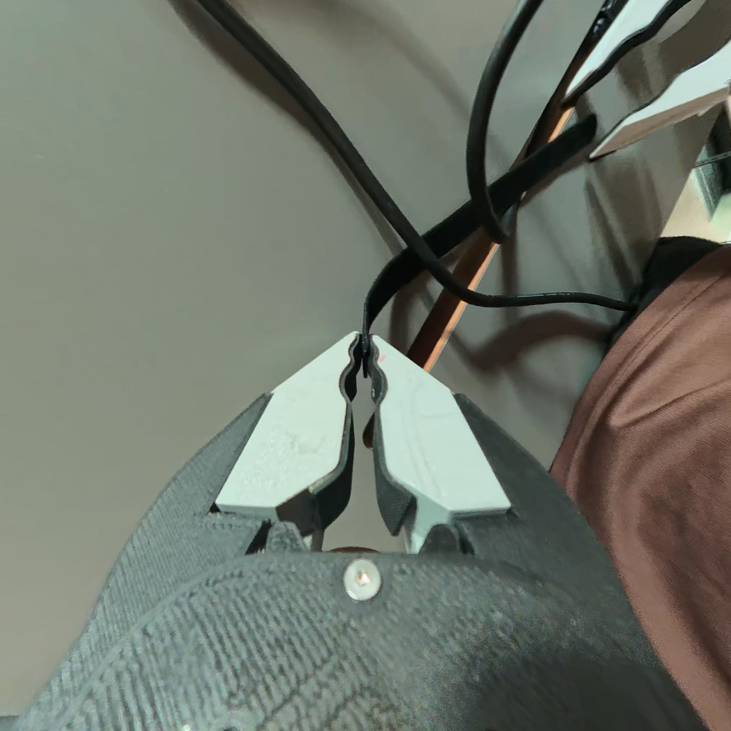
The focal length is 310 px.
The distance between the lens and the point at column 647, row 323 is 24 centimeters.
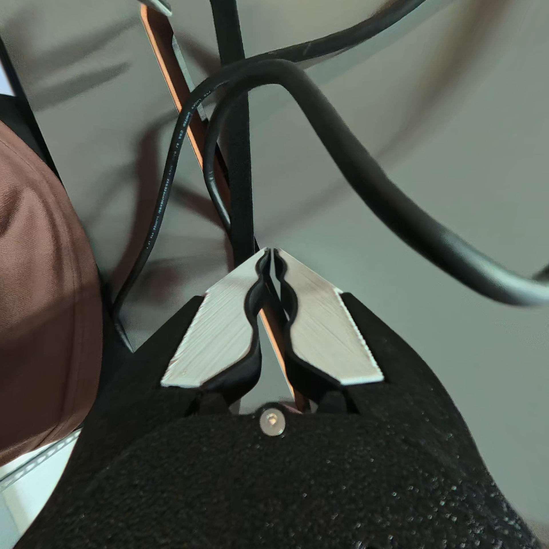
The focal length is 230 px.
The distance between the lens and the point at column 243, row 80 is 10 centimeters.
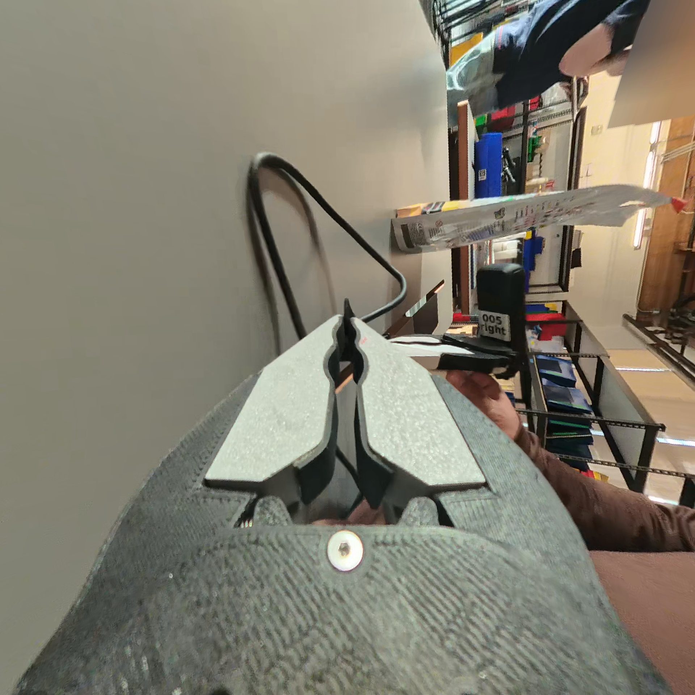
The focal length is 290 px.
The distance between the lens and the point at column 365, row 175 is 39 centimeters.
